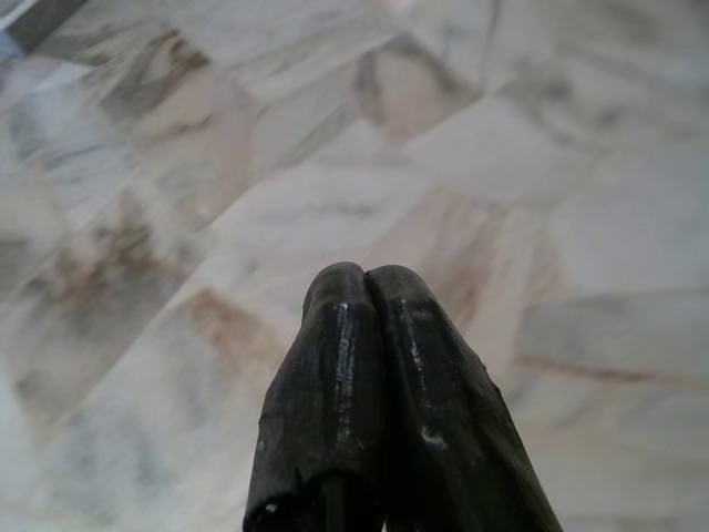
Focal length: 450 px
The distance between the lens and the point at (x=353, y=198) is 88 cm.
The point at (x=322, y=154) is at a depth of 95 cm.
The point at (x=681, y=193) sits 80 cm from the camera.
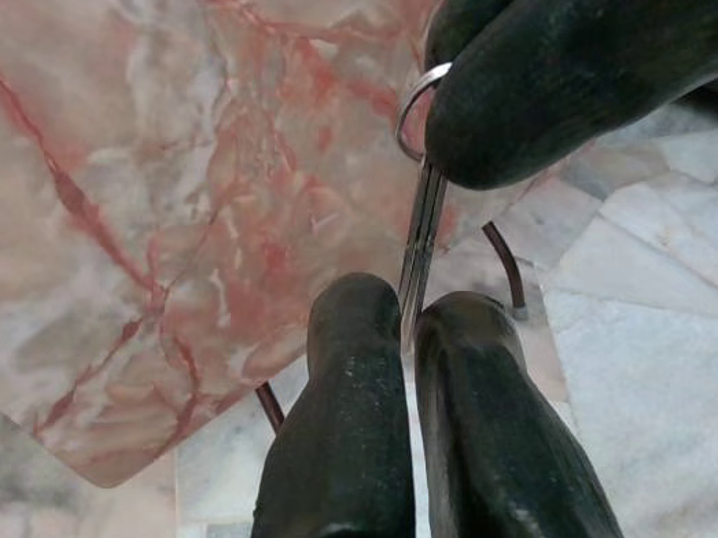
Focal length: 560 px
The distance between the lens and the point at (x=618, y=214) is 108 cm.
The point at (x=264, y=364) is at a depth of 64 cm.
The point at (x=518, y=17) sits 8 cm from the camera.
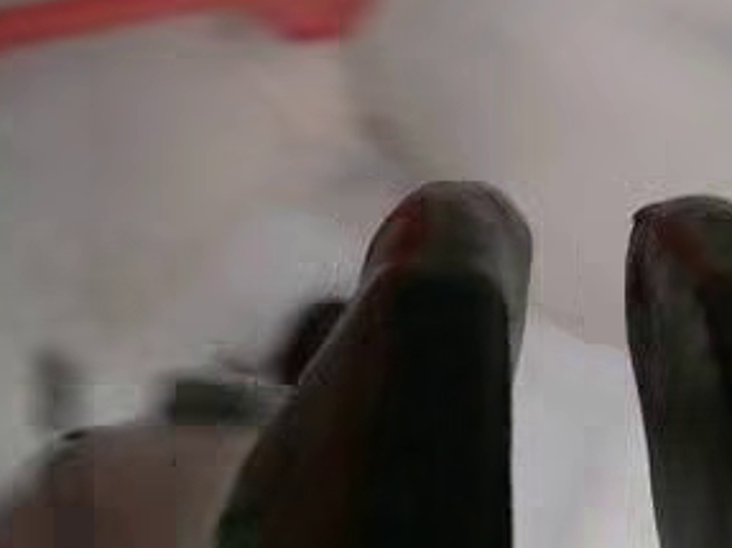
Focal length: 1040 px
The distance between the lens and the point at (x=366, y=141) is 61 cm.
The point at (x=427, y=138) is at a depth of 61 cm.
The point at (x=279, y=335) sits 62 cm from the camera.
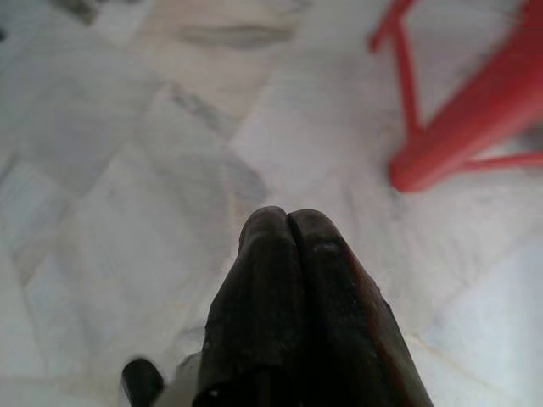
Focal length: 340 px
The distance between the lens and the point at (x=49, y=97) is 83 cm.
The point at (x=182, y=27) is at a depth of 81 cm.
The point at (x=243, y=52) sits 79 cm from the camera.
